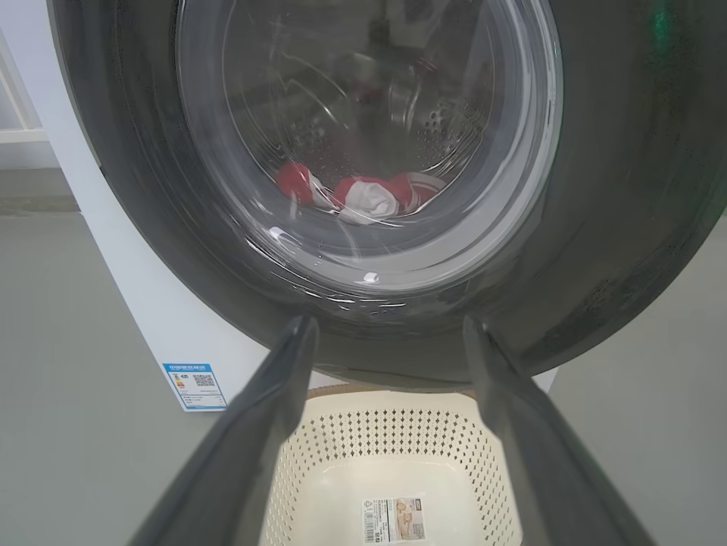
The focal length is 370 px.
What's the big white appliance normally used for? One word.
Washing
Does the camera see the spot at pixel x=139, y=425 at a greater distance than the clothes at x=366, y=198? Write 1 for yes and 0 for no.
1
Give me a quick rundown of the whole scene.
The gripper is in front of a white front-loading washing machine with a dark round door, and some red and white fabric items sit at the bottom of the drum. A cream perforated plastic basket is on the floor below, between the gripper fingers. The floor is plain grey.
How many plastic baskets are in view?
Just one
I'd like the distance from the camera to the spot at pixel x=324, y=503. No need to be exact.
0.50 m.
